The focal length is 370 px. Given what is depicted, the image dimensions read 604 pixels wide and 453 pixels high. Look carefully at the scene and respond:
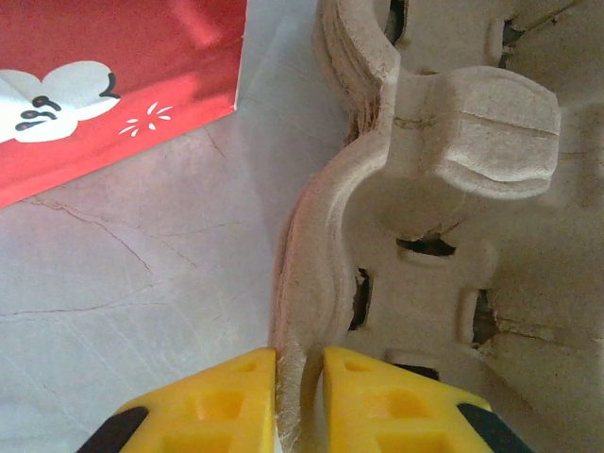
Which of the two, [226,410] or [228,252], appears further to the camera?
[228,252]

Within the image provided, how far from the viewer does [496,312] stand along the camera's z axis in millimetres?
136

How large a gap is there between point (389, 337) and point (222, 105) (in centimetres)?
11.0

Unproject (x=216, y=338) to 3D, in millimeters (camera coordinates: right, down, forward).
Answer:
(-32, 44, 148)

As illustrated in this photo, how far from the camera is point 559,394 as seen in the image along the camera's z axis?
0.113m

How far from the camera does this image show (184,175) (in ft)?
0.489

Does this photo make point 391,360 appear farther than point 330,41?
Yes

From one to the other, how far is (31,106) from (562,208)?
149 mm

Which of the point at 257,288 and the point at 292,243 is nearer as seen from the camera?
the point at 292,243

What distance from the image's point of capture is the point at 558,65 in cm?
12.8

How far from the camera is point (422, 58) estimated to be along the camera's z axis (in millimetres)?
143

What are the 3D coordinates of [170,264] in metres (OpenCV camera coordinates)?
(-0.050, 0.015, 0.146)

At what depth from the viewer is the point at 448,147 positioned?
10.0cm

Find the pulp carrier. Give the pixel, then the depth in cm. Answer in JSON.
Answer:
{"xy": [443, 190], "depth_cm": 10.9}

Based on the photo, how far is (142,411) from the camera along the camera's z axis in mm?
62

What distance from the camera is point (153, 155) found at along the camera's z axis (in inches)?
5.78

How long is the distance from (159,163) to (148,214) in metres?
0.021

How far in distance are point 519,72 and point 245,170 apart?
11.2 cm
